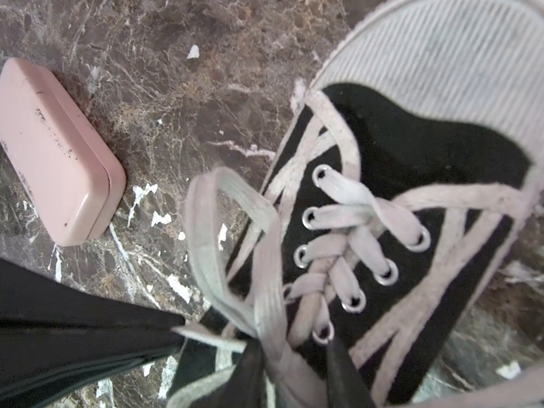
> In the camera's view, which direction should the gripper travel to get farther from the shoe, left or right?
left
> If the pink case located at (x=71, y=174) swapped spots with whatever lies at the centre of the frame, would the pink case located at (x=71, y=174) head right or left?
right
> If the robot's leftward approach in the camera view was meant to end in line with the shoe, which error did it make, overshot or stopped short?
overshot
